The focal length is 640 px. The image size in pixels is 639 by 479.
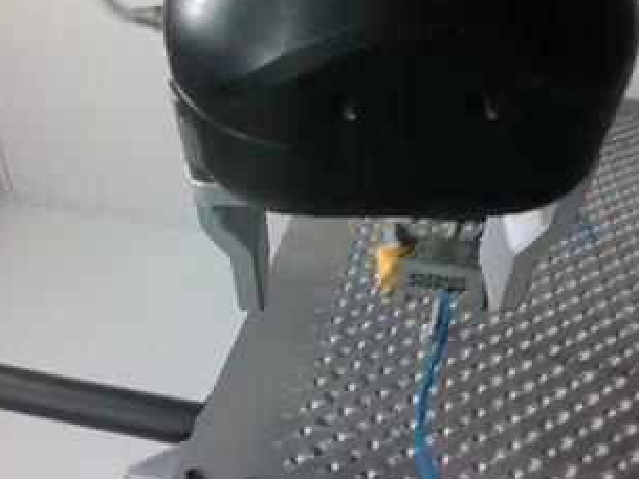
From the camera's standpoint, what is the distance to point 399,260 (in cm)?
31.8

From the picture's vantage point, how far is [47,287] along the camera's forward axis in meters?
1.543

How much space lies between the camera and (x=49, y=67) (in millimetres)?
1580

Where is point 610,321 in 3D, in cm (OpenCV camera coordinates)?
(21.5, 6.0, 46.7)

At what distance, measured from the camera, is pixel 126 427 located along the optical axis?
1.364 feet

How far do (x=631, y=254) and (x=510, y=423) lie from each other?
0.240 meters

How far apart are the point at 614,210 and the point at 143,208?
1398 mm

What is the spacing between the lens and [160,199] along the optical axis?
1743mm

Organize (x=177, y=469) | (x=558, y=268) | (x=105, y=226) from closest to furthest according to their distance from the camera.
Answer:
(x=177, y=469) < (x=558, y=268) < (x=105, y=226)

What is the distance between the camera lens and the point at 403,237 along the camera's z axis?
1.079 ft

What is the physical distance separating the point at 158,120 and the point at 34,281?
1.625 feet

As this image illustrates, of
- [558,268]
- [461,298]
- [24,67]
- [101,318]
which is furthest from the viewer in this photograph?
[24,67]

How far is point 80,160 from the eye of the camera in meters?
1.717

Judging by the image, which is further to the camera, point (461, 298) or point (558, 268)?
point (558, 268)

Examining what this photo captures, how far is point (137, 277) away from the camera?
1.590 m

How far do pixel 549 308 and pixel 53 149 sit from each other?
5.074 ft

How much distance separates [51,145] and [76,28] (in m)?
0.347

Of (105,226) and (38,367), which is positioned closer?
(38,367)

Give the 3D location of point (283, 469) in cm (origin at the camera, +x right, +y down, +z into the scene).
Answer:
(-2.0, 12.7, 34.9)

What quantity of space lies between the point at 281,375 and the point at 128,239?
4.608 feet

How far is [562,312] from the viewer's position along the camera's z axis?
0.472m

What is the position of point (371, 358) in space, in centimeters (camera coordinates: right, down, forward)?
(3.5, 8.1, 42.8)
